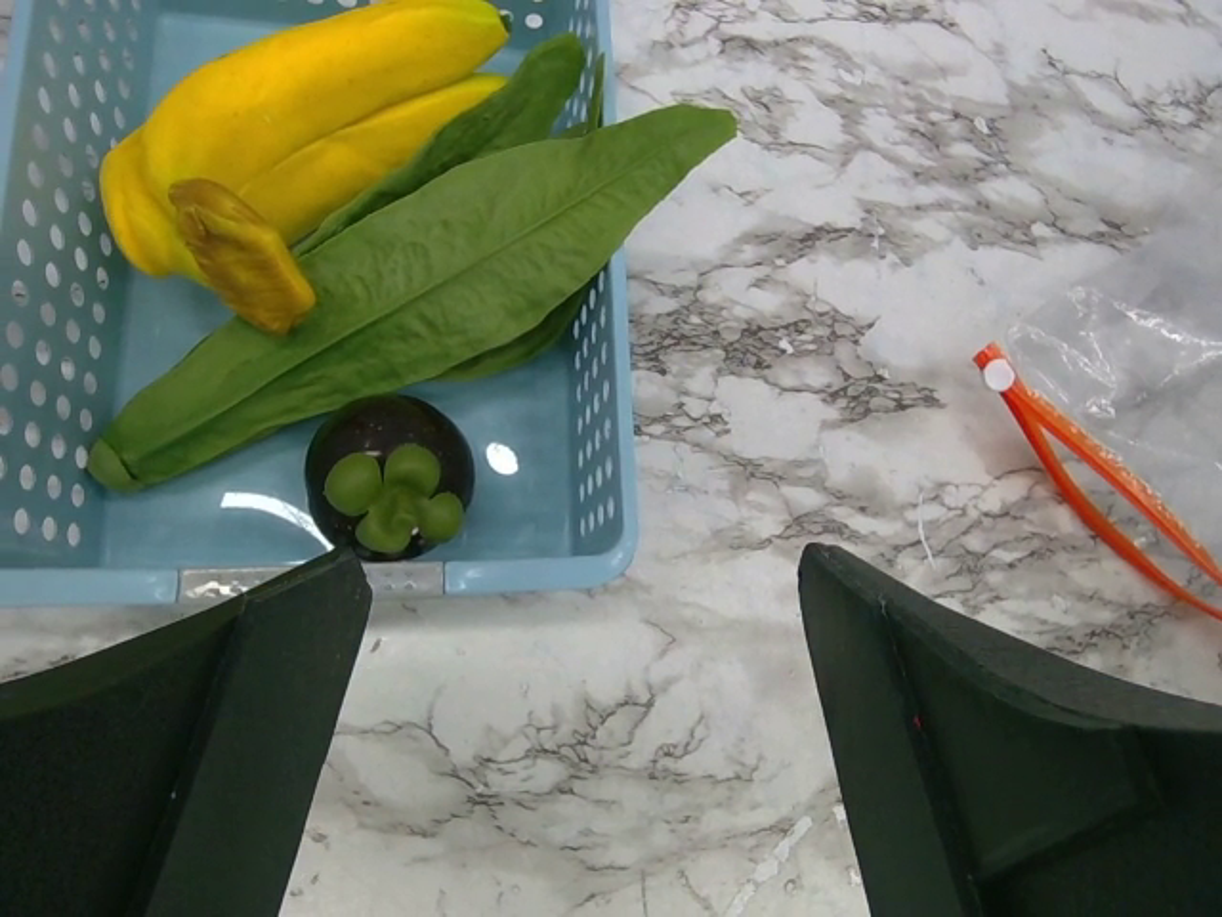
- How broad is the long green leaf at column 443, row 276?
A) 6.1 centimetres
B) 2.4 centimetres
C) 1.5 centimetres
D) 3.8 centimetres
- A
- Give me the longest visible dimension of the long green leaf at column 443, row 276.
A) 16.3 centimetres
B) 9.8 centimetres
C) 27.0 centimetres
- C
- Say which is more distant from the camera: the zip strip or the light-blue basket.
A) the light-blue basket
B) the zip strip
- B
